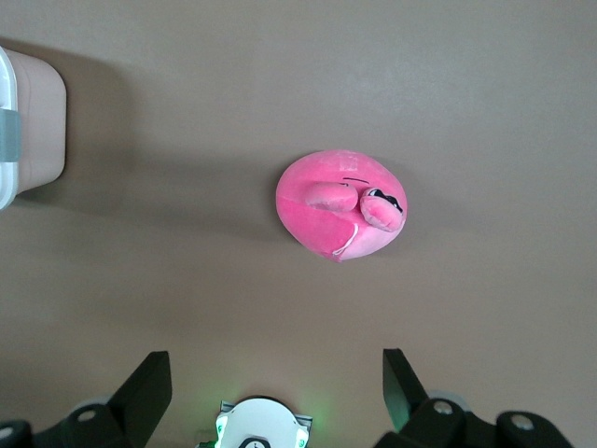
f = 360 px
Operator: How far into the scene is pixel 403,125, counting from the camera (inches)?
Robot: 21.6
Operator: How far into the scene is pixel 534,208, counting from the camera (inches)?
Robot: 22.3
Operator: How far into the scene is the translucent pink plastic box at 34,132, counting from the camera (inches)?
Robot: 19.4
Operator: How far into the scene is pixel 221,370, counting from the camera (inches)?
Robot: 27.5
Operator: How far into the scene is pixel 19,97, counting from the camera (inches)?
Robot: 17.8
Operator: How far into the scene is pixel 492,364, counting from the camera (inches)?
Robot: 25.6
